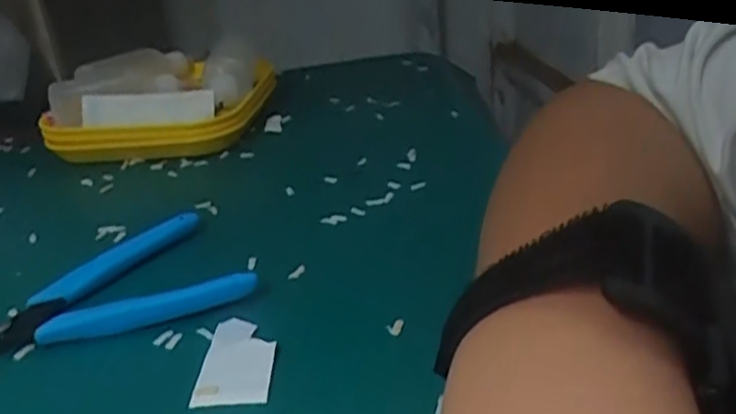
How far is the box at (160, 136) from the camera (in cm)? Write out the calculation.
Edge pixels: (43, 141), (277, 82)
Actual size ≈ 17.7 cm
Size in pixels = √((277 - 43)² + (141 - 82)²) = 241 px
Focal length ≈ 690 px
Distance from the camera = focal length · actual size / size in pixels = 690 · 17.7 / 241 = 50.7 cm
